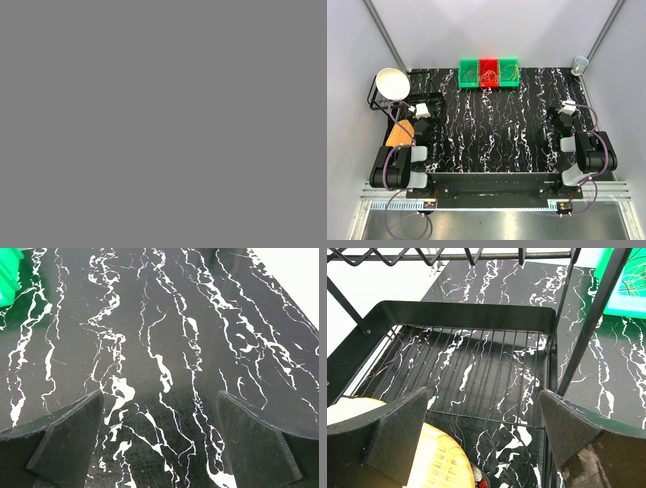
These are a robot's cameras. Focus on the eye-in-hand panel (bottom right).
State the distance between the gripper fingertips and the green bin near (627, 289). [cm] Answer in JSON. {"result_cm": 40.3}
